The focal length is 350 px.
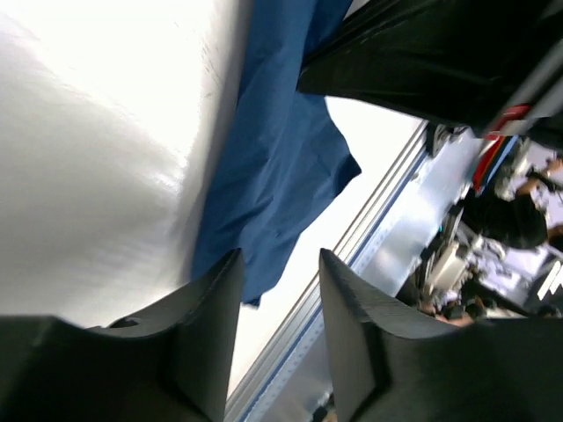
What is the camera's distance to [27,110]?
8.9cm

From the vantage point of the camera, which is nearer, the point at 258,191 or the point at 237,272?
the point at 237,272

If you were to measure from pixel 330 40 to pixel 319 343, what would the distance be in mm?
397

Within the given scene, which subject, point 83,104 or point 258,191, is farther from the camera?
point 258,191

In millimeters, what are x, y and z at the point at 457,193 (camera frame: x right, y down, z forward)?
(397, -51, 776)

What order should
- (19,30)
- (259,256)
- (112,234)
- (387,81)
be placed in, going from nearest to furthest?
1. (19,30)
2. (112,234)
3. (387,81)
4. (259,256)

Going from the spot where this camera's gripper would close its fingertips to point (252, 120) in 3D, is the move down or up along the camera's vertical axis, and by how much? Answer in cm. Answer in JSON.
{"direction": "up", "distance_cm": 5.7}

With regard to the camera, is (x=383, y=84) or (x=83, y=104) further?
(x=383, y=84)

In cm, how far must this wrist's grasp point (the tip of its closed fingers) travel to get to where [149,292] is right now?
6.4

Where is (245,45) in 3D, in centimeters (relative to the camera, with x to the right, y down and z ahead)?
(-1.4, -6.6, 13.3)

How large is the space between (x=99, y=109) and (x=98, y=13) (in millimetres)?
26

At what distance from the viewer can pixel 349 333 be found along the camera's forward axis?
79mm

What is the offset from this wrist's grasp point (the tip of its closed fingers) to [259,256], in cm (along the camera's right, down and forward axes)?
(-1.2, 0.6, 5.5)

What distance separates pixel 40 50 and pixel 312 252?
0.770 feet

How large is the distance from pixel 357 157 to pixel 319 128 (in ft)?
0.268

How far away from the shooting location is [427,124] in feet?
1.189

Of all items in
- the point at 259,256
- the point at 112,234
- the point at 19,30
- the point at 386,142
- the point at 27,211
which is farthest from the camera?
the point at 386,142

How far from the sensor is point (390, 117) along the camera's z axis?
28.0 centimetres

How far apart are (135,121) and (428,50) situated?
118 mm

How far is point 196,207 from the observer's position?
0.157m

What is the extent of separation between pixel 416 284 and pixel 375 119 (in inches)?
34.23

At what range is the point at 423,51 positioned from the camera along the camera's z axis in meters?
0.141

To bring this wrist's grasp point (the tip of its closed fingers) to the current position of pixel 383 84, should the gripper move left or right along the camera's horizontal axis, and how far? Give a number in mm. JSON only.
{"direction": "right", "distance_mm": 47}

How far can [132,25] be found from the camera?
3.88 inches

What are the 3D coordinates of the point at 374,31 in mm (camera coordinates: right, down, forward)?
(37, -74, 136)

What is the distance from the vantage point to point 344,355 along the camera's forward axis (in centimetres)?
8.6

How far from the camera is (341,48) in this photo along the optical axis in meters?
0.142
